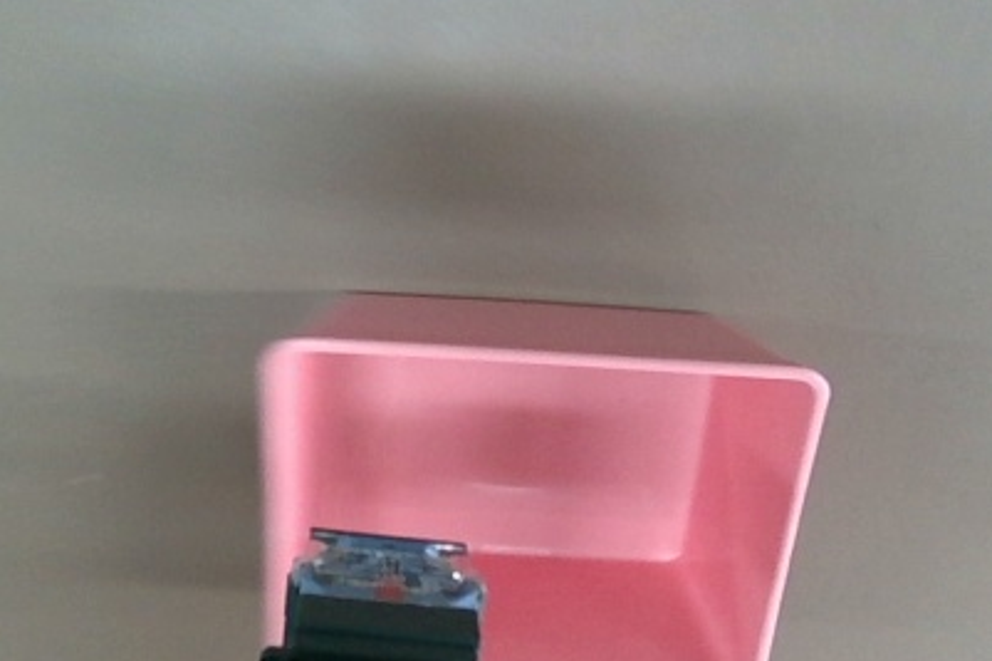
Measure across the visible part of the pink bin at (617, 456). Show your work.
True span ≈ 14.4 cm
Edges: (265, 485), (798, 519)
Span in pixels = √((798 - 265)² + (519 - 485)²) = 534 px
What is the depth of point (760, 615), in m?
0.276
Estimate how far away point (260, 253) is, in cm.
30.2
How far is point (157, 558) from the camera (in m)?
0.343
